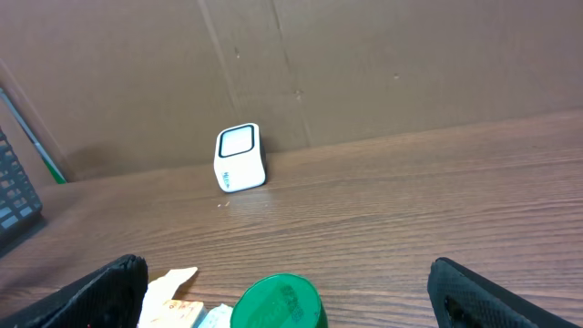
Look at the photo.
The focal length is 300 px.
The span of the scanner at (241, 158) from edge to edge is 9.5 cm.
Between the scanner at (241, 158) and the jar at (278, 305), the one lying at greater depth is the scanner.
